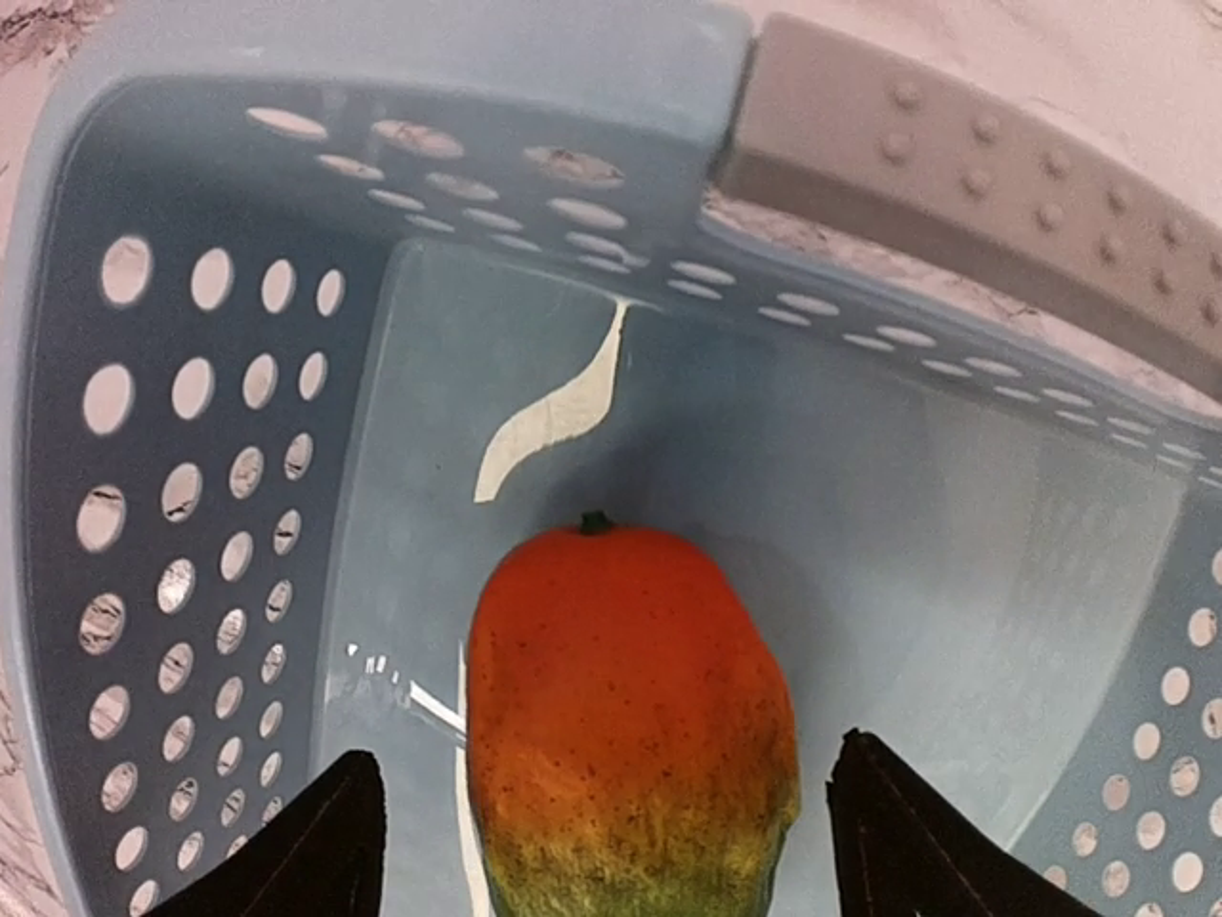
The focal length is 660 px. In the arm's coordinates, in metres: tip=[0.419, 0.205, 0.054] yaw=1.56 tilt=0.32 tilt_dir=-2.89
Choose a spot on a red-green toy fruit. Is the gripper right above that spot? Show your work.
Red-green toy fruit: at (621, 696)
Going straight down, the gripper lands at: (602, 787)
Offset right in the image ≈ 0.003 m
Offset up in the image ≈ 0.018 m
Image right, in the arm's axes = (cos(yaw), sin(yaw)) = (cos(1.56), sin(1.56)) = (0.011, 1.000)
Image up, in the arm's axes = (-sin(yaw), cos(yaw)) = (-1.000, 0.011)
Move = offset right × image right + offset up × image up = 0.003 × (0.011, 1.000) + 0.018 × (-1.000, 0.011) = (-0.018, 0.003) m
New position = tip + move = (0.419, 0.205) + (-0.018, 0.003) = (0.401, 0.208) m
Distance to move = √((-0.018)² + 0.003²) = 0.018 m
Lined up (within 0.02 m)? 0.018 < 0.02, so yes
